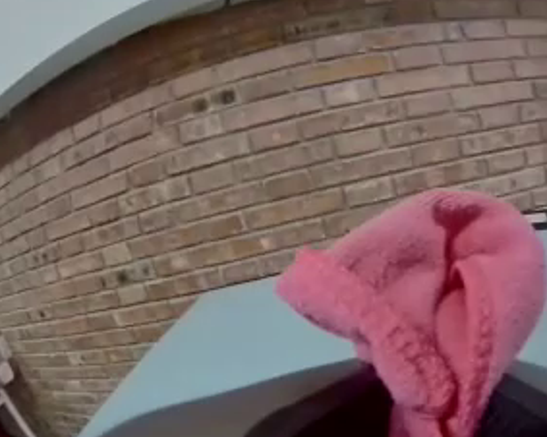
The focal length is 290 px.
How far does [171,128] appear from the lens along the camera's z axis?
76.7 centimetres

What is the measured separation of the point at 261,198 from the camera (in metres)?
0.732

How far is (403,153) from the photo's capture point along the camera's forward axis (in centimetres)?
62.0

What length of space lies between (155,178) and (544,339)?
86.7cm

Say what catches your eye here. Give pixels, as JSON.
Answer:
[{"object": "pink cloth", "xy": [435, 306]}]

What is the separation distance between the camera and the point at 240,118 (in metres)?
0.713

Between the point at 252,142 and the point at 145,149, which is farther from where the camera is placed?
the point at 145,149

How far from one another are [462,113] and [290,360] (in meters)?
0.636

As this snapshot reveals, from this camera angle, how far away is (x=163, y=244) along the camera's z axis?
32.66 inches

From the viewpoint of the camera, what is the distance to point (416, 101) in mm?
590

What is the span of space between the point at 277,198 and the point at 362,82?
1.110 ft

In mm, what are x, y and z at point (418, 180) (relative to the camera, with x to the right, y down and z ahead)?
(331, -91, 621)

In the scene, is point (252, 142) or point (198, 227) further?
point (198, 227)

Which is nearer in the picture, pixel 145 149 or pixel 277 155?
pixel 277 155

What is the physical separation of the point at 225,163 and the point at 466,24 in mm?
685

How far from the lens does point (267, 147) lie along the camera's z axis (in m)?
0.707

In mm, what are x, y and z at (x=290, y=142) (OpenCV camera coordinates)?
(34, -177, 689)

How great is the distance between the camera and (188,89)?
0.737m
